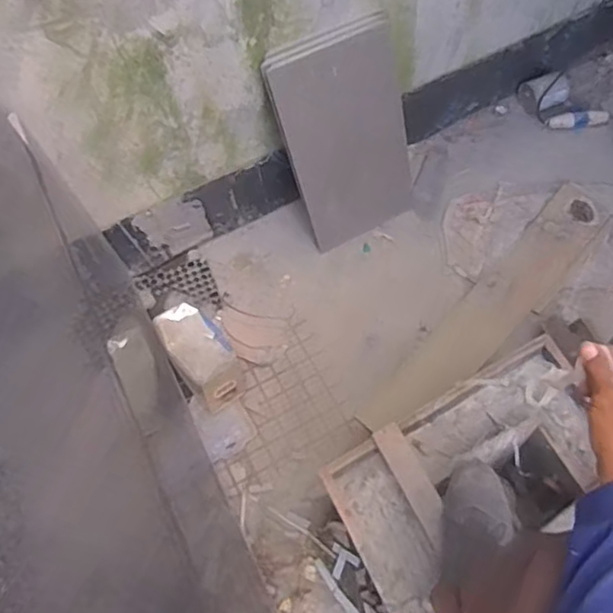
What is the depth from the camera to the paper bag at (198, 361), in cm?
155.3
